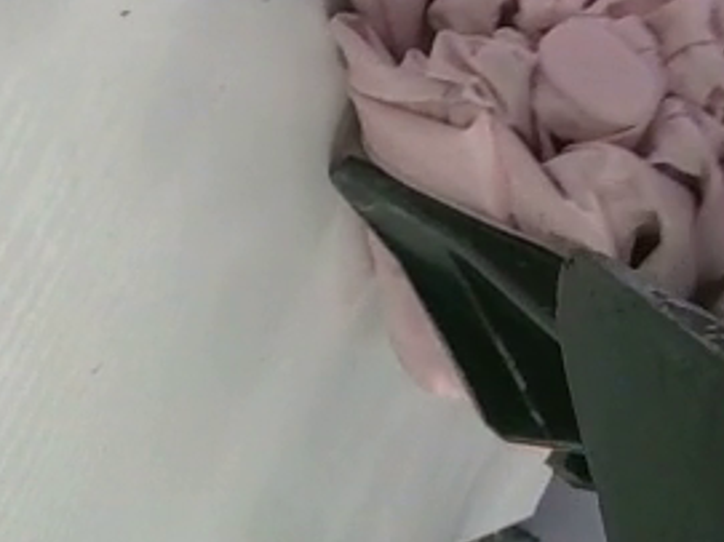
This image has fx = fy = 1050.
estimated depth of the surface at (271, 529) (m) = 0.340
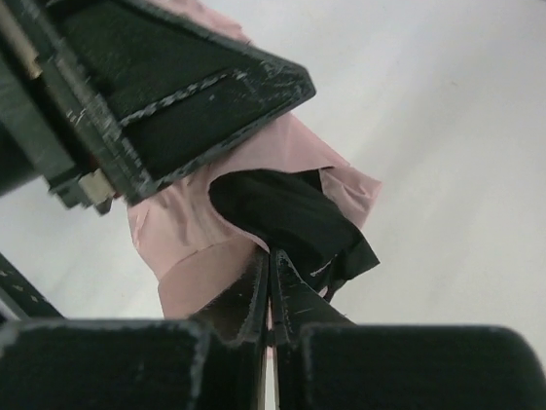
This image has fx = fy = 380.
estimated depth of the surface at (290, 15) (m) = 0.550
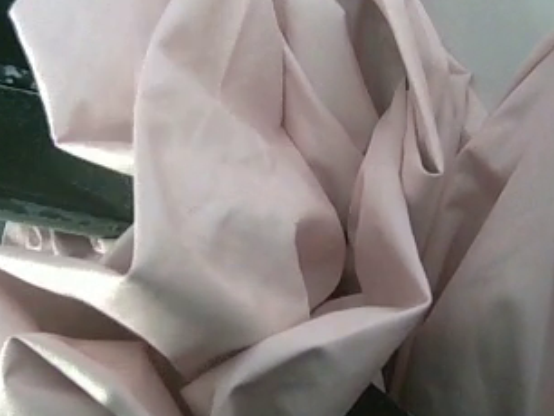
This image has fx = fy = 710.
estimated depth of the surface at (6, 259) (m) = 0.102
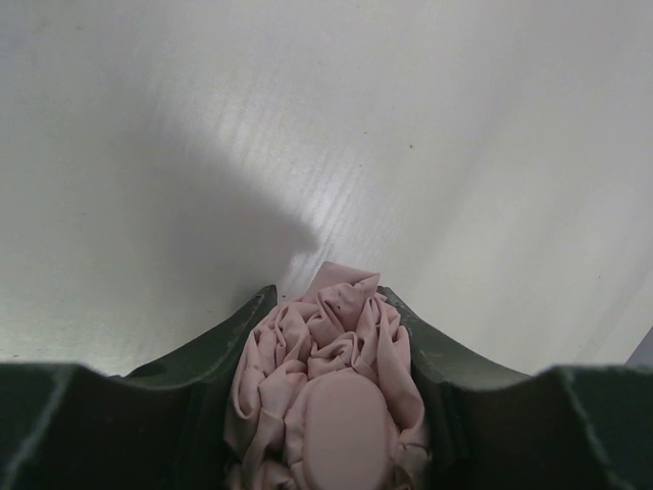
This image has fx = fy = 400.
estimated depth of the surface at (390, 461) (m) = 0.074
